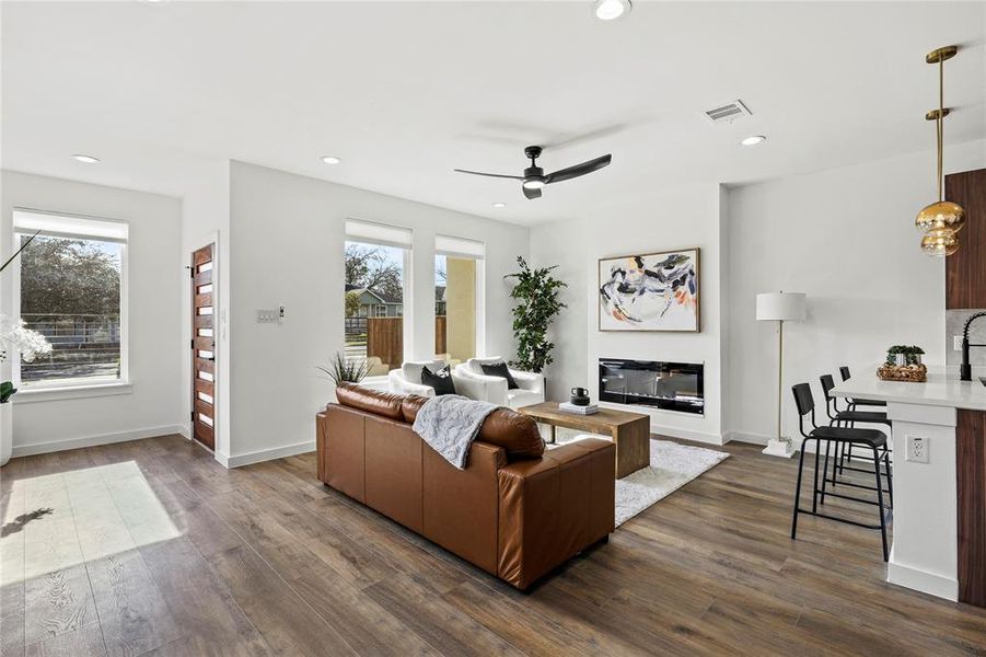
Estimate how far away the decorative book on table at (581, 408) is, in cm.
433.6
